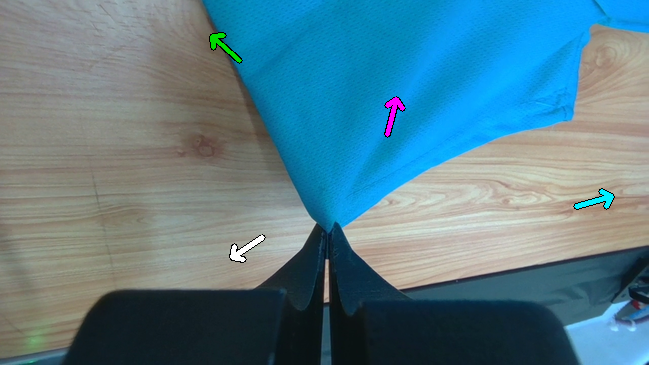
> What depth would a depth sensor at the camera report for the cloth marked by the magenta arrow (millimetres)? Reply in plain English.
The range from the camera to the cloth marked by the magenta arrow is 132 mm.
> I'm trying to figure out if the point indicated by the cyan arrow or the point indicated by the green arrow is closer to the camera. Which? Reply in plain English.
Comparing the point indicated by the cyan arrow with the point indicated by the green arrow, the nearer to the camera is the point indicated by the green arrow.
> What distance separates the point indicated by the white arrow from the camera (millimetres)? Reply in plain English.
The distance between the camera and the point indicated by the white arrow comes out to 169 mm.
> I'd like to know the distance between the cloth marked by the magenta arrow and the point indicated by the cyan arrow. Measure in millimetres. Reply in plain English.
Measured point to point, the cloth marked by the magenta arrow and the point indicated by the cyan arrow are 229 mm apart.
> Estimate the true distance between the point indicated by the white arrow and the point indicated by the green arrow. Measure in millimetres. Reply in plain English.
The actual distance between the point indicated by the white arrow and the point indicated by the green arrow is close to 106 mm.
